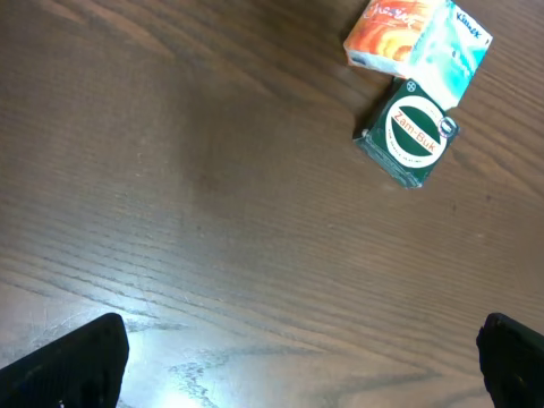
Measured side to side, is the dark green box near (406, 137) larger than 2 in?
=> yes
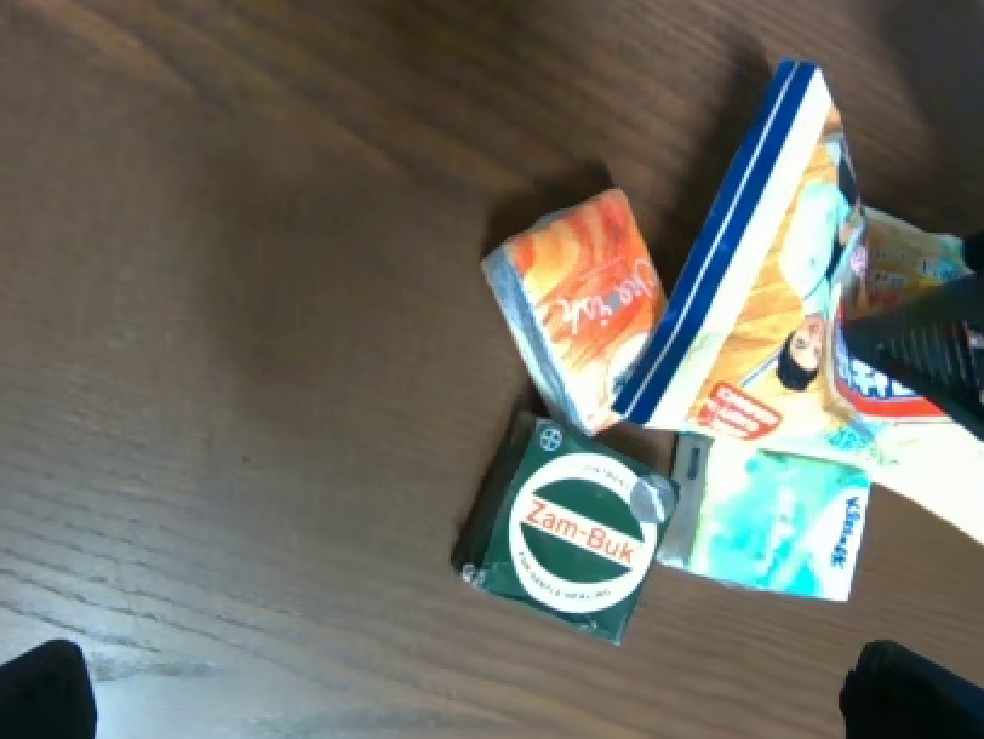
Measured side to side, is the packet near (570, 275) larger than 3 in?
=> no
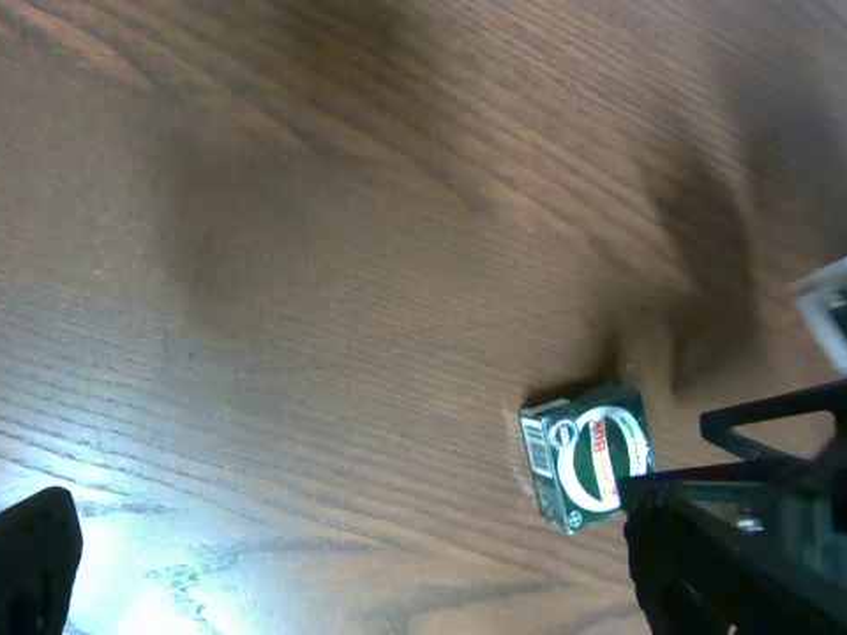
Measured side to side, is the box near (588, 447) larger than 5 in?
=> no
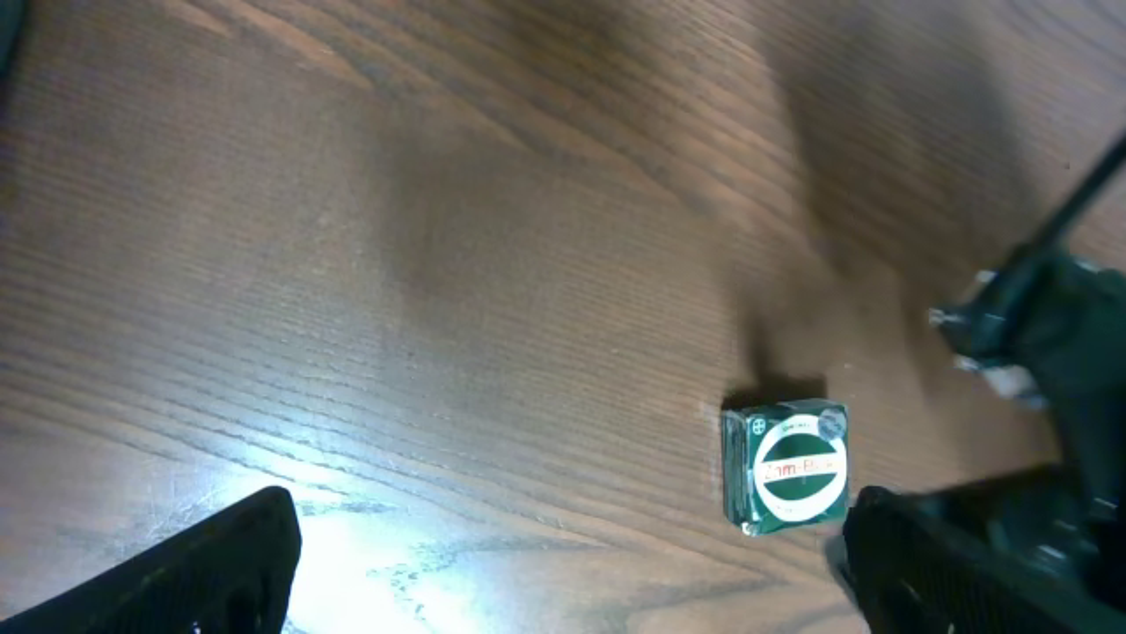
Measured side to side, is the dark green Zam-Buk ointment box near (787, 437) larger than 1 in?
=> yes
